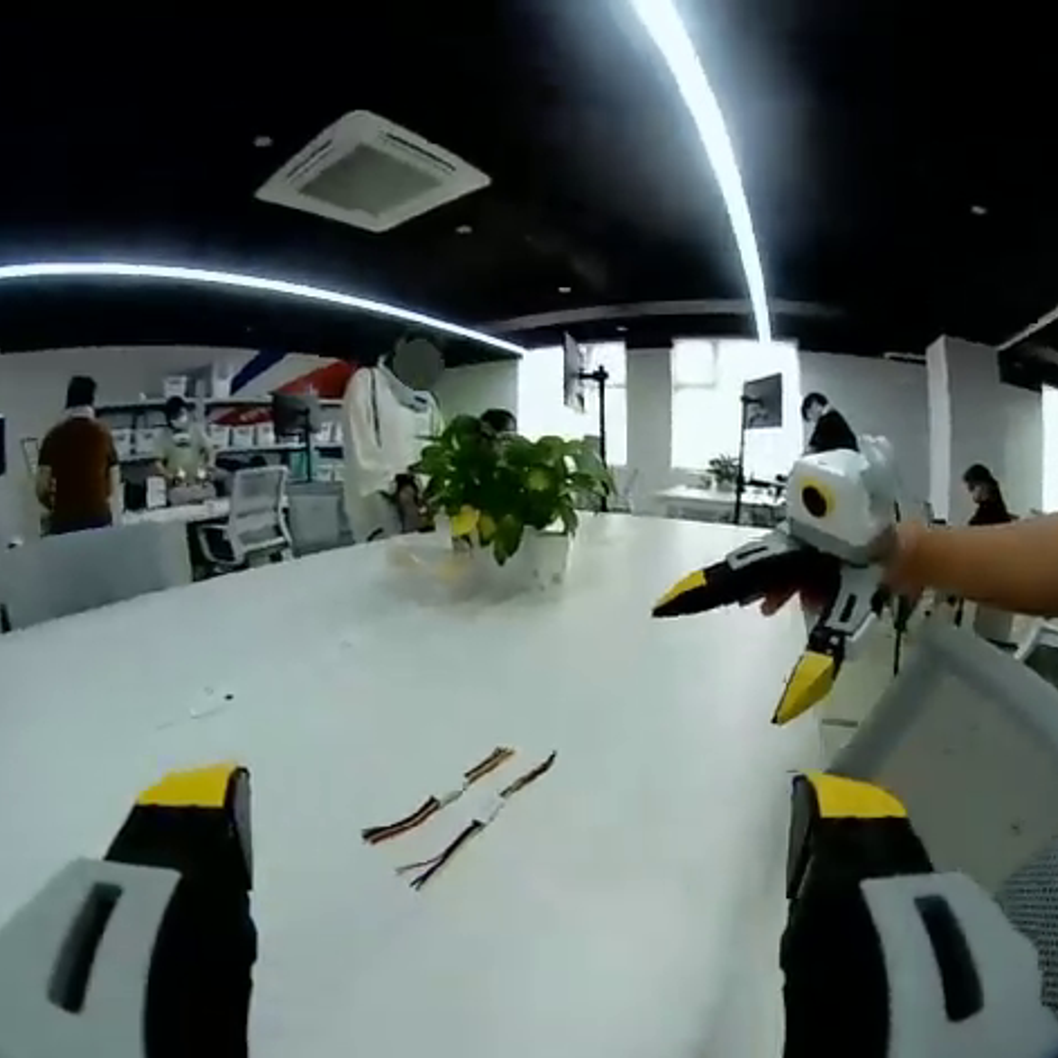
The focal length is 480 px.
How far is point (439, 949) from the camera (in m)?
0.195
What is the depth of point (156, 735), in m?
0.349
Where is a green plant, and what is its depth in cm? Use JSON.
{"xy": [502, 484], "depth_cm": 81.5}
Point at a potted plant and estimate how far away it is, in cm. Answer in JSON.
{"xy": [722, 466], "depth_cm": 395.1}
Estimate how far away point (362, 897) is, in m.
0.227
